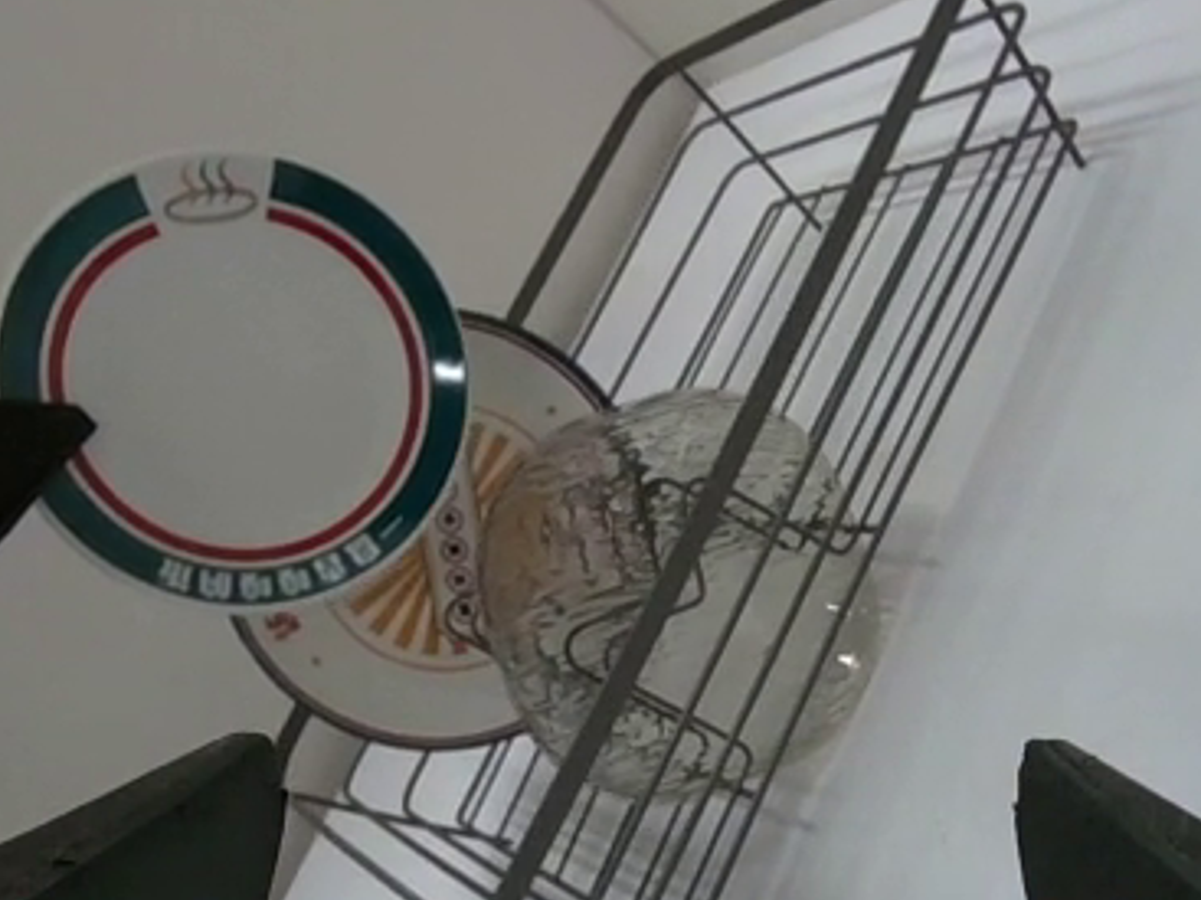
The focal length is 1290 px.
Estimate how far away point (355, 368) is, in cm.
51.9
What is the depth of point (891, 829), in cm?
43.6
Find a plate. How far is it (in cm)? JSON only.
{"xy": [253, 332], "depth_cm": 50.3}
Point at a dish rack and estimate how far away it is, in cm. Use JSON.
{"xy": [790, 234], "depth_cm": 70.1}
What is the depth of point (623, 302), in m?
0.832
